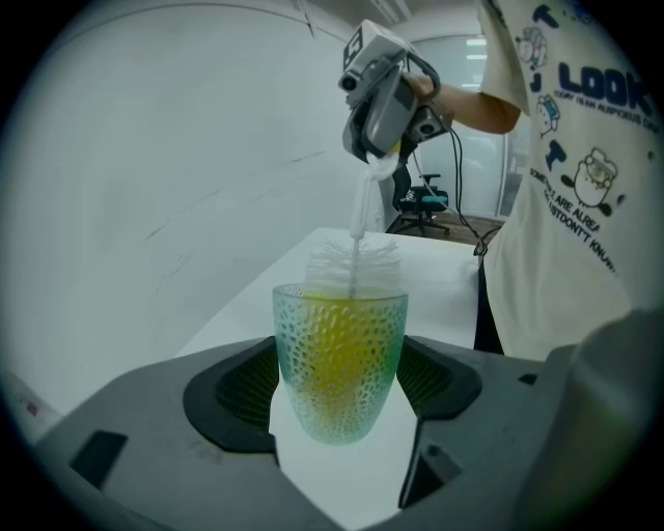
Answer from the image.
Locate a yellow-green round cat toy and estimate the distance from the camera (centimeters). I can't see the yellow-green round cat toy here.
